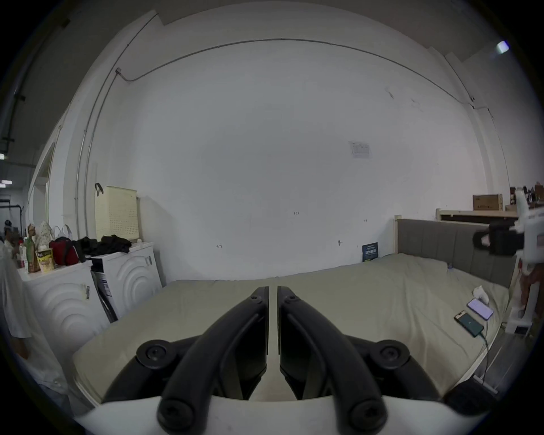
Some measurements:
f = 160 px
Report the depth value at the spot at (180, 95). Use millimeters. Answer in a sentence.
The distance between the lens and the spot at (180, 95) is 1226 millimeters.

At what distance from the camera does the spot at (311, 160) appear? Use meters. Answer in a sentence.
In this image, the depth of the spot at (311, 160) is roughly 1.255 meters.

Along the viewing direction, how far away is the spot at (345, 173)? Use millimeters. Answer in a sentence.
The distance between the lens and the spot at (345, 173) is 1259 millimeters.

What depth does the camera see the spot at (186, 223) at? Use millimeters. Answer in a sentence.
The spot at (186, 223) lies at roughly 1255 millimeters from the camera.

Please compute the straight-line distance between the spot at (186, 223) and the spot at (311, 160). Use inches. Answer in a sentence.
A string stretched from the spot at (186, 223) to the spot at (311, 160) would measure 46.5 inches.

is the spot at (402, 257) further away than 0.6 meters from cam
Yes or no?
Yes.

